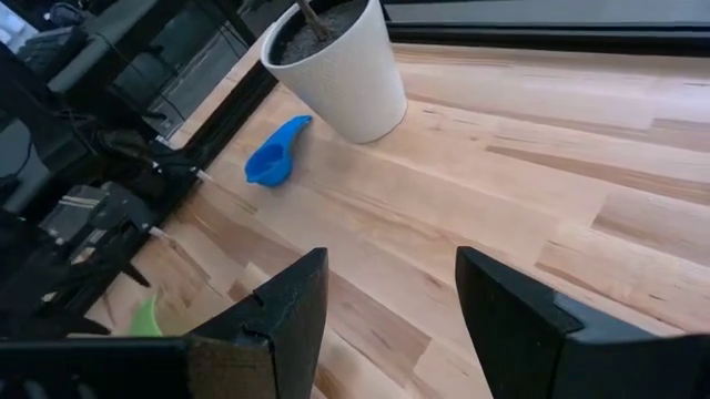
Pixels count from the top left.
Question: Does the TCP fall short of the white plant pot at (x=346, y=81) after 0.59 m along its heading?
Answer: No

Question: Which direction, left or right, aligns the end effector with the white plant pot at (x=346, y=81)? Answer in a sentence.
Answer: From the hand's current position, the white plant pot at (x=346, y=81) is to the left.

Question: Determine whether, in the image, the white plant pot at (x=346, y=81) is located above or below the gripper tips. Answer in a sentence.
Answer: The white plant pot at (x=346, y=81) appears above the gripper tips in the image.

